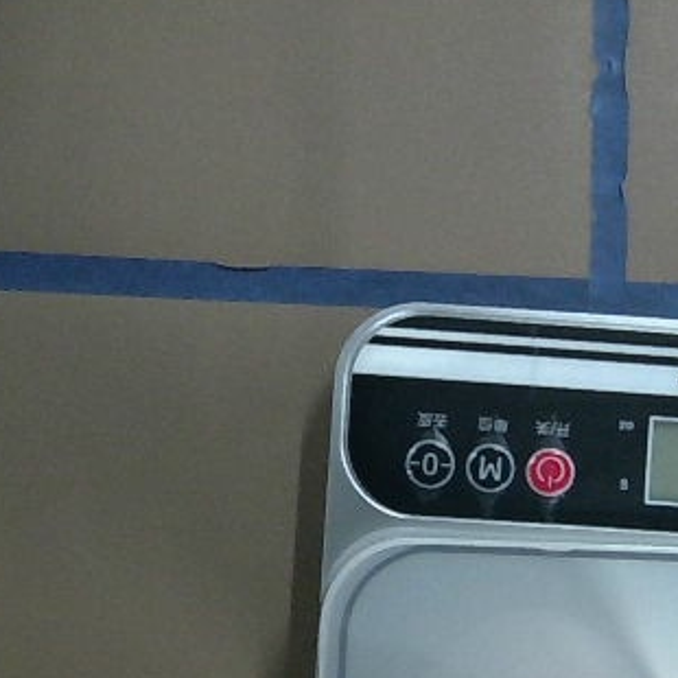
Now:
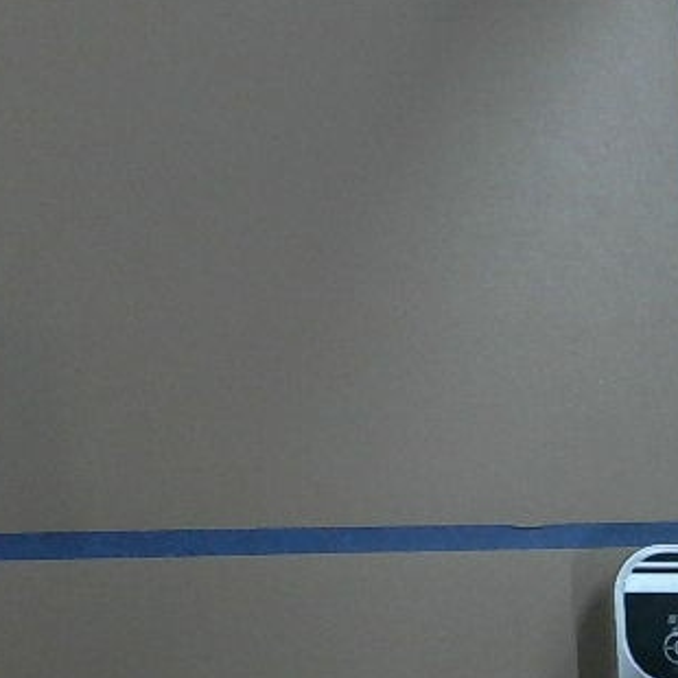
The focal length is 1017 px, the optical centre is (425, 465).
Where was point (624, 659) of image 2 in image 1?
[338, 474]
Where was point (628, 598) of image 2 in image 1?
[357, 381]
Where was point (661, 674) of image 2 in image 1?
[397, 502]
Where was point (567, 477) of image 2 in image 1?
[312, 195]
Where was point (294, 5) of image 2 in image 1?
out of view
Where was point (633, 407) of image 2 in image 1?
[432, 90]
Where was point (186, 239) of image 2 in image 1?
out of view
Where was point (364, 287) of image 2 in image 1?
out of view
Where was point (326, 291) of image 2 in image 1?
out of view
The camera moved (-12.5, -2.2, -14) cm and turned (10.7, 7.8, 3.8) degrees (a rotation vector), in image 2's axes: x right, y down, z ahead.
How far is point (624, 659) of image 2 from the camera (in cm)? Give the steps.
Match in image 1: (338, 474)
Lens distortion: small
Corrected for the turn = (338, 474) rotated by (-10.7, -7.8, -3.8) degrees = (200, 680)
Shift in x = 200 - 624 = -424 px
Pixels from centre = 200 - 425 = -225 px
Depth = (focal length × move right - pixels from centre × move ahead) / shift = (1017 × (-12.5) - (-225) × (-14)) / (-424) = (-12712.5 - 3150) / (-424) = -15862.5 / (-424) = 37.4 cm
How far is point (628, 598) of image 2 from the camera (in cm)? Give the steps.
Match in image 1: (357, 381)
Lens distortion: small
Corrected for the turn = (357, 381) rotated by (-10.7, -7.8, -3.8) degrees = (216, 581)
Shift in x = 216 - 628 = -412 px
Pixels from centre = 216 - 425 = -209 px
Depth = (focal length × move right - pixels from centre × move ahead) / shift = (1017 × (-12.5) - (-209) × (-14)) / (-412) = (-12712.5 - 2926) / (-412) = -15638.5 / (-412) = 38.0 cm
